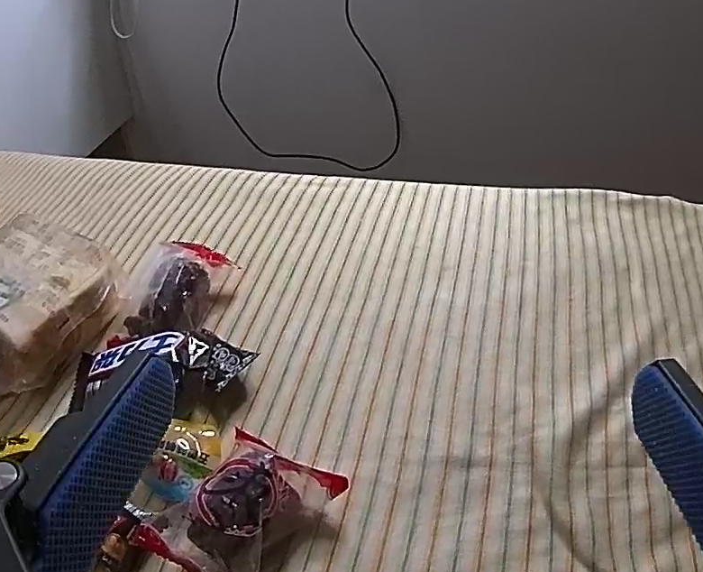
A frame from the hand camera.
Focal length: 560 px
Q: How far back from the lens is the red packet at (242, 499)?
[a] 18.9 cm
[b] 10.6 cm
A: [a] 18.9 cm
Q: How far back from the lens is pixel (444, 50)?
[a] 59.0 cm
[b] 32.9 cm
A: [a] 59.0 cm
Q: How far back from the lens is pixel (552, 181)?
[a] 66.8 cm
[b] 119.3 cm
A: [a] 66.8 cm
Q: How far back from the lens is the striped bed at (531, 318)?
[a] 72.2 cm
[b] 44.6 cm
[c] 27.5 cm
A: [c] 27.5 cm
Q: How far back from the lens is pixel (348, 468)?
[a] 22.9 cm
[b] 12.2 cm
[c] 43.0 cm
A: [a] 22.9 cm
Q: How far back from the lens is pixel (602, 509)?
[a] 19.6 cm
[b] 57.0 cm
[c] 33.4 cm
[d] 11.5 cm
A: [a] 19.6 cm
